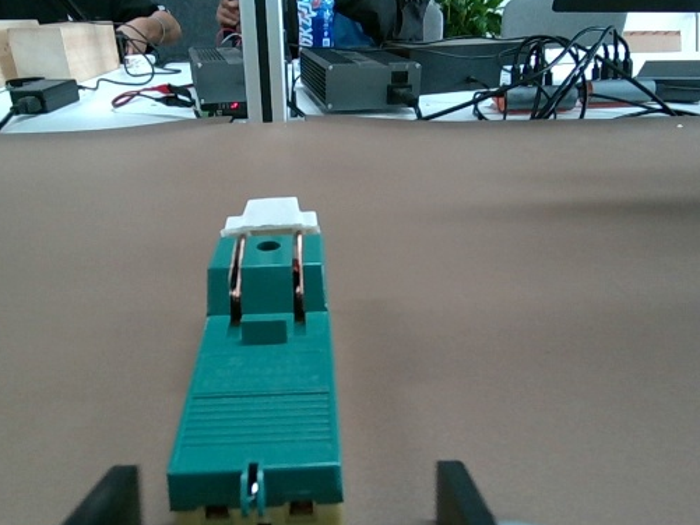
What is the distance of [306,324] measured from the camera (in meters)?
0.179

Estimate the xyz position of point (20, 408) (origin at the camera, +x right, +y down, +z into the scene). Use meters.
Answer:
(-0.118, 0.052, 0.185)

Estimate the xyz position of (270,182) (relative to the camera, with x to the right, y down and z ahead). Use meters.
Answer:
(-0.061, -0.061, 0.413)

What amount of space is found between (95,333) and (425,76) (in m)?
0.690

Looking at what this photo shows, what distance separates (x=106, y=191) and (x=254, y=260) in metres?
0.261

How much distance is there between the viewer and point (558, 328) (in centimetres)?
23.5

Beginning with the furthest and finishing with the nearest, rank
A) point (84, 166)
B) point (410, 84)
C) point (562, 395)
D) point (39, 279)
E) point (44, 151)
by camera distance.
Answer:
1. point (410, 84)
2. point (44, 151)
3. point (84, 166)
4. point (39, 279)
5. point (562, 395)

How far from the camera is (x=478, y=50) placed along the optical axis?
81.9 cm

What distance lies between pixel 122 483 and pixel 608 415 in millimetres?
155

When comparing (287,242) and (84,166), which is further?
(84,166)

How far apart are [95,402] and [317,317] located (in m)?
0.087

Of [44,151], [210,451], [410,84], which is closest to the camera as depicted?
[210,451]

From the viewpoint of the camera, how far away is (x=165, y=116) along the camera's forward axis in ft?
2.109

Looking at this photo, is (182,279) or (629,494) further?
(182,279)

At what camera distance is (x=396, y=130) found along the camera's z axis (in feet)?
1.849

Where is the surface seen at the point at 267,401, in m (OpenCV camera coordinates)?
(-0.022, 0.038, 0.145)

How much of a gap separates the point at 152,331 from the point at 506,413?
0.147 metres

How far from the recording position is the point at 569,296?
25.9 cm

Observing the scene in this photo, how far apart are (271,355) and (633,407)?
4.99 inches

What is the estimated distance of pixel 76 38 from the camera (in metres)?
0.950

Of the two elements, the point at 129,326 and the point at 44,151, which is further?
the point at 44,151

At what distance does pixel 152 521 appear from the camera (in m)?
0.145

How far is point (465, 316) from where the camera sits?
0.242 m
